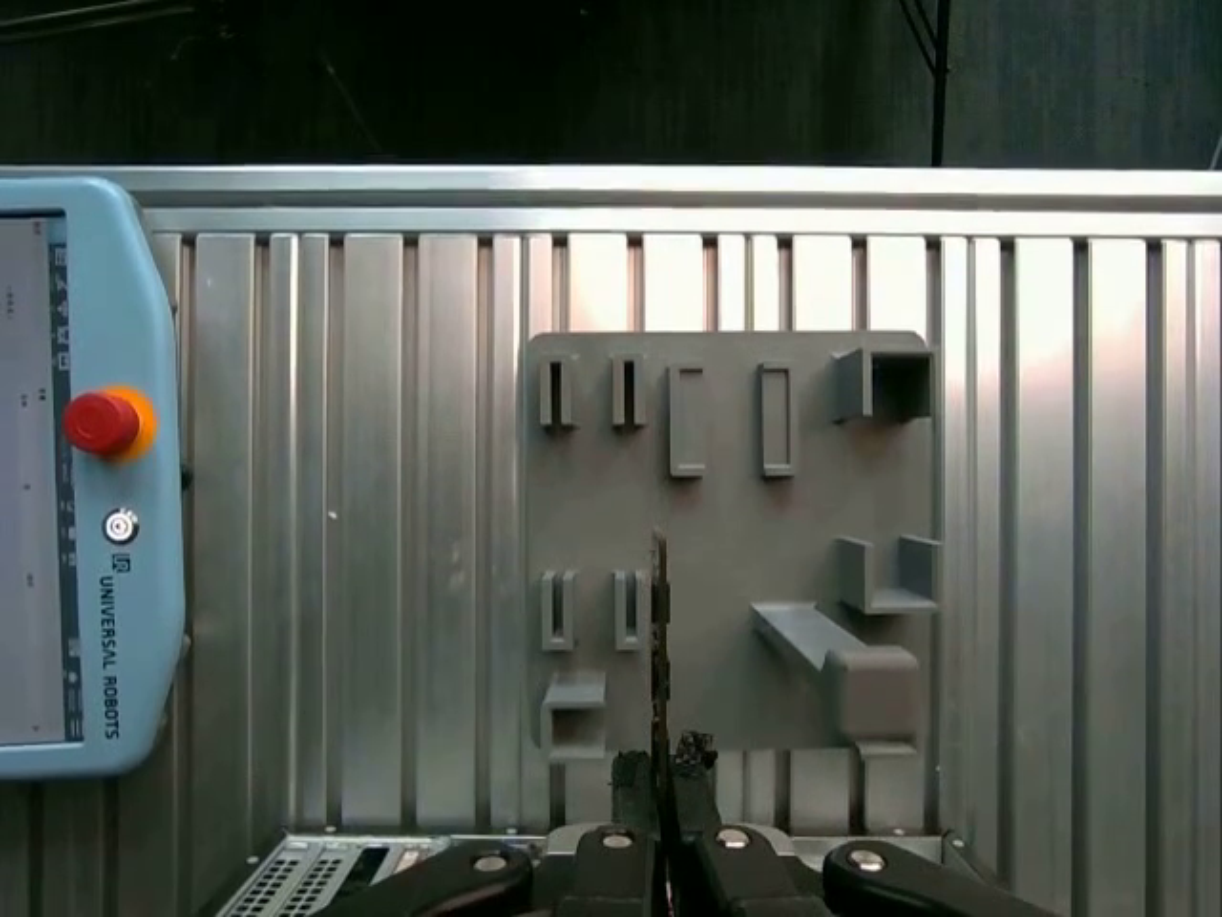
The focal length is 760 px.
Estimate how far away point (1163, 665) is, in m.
0.40
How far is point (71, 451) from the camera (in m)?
0.36
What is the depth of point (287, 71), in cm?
116.3
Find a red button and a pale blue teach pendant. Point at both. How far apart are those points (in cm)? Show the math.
Red button: at (102, 423), depth ≈ 34.3 cm
Pale blue teach pendant: at (77, 480), depth ≈ 36.2 cm
Gap across the image ≈ 3.6 cm
Depth gap = 36.2 − 34.3 = 1.9 cm
Distance = √(gap across the image² + depth gap²) = √(3.6² + 1.9²) = 4.1 cm
